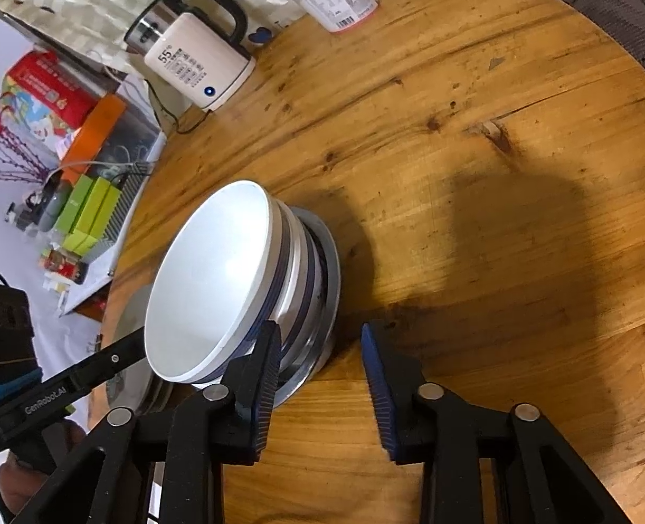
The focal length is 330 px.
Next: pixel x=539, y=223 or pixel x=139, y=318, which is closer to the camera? pixel x=539, y=223
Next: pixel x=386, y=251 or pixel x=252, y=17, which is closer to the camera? pixel x=386, y=251
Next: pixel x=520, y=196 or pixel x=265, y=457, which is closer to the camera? pixel x=520, y=196
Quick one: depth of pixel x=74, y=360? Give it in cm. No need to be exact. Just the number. 97
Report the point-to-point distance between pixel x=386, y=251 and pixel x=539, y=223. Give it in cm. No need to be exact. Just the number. 9
